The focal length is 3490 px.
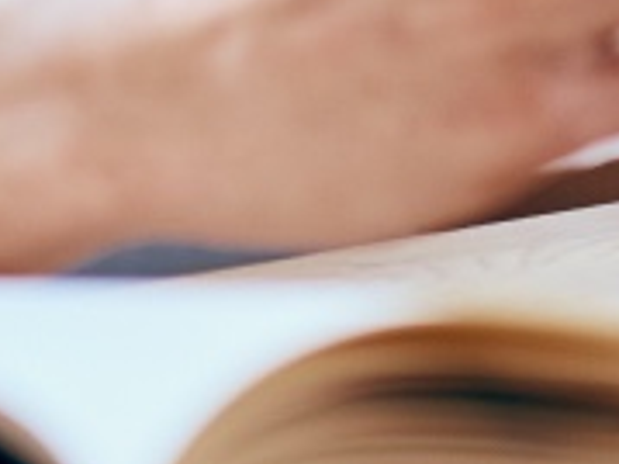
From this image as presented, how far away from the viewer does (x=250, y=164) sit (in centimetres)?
58

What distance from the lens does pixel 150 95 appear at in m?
0.58

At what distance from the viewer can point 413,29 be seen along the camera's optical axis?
0.57 metres

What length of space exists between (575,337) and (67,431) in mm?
83

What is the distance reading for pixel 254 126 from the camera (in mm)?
577

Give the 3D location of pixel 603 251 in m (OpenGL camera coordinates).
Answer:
(0.08, 0.00, -0.90)

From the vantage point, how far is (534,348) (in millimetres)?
554

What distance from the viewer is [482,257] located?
0.89 m

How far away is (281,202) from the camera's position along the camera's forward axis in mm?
588

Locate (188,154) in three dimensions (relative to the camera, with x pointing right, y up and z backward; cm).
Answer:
(-2, 1, -58)

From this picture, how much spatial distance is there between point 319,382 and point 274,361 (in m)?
0.01

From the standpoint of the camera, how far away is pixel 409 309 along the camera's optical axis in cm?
54

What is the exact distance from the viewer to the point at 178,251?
1465mm

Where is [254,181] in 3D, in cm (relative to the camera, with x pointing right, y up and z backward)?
(-1, 1, -59)
